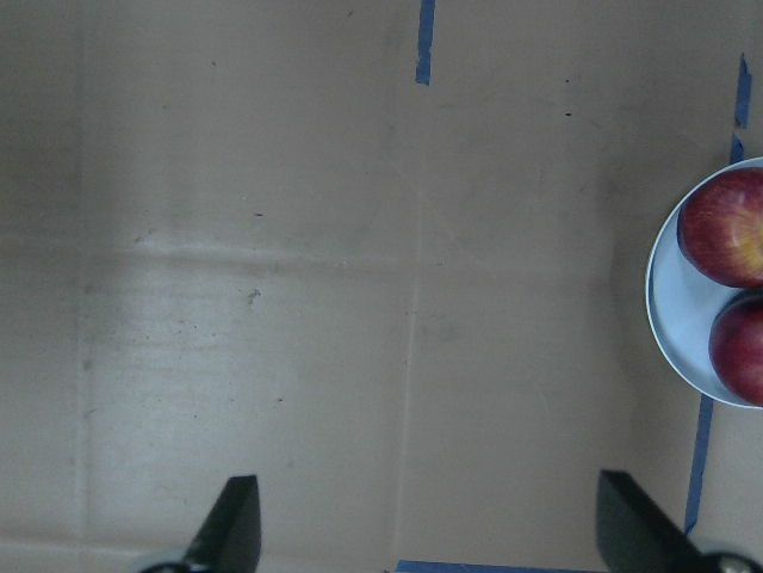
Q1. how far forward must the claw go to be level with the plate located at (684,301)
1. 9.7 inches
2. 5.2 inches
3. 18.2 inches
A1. 1.

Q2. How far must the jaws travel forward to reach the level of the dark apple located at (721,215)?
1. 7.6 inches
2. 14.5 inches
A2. 1.

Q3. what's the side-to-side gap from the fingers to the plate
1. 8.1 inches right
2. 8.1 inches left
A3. 1.

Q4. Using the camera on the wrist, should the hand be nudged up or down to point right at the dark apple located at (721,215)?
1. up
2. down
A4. 1.

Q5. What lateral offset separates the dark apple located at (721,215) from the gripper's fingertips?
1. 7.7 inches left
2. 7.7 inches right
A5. 2.

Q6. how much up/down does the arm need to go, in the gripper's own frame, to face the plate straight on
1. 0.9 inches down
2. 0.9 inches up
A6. 2.

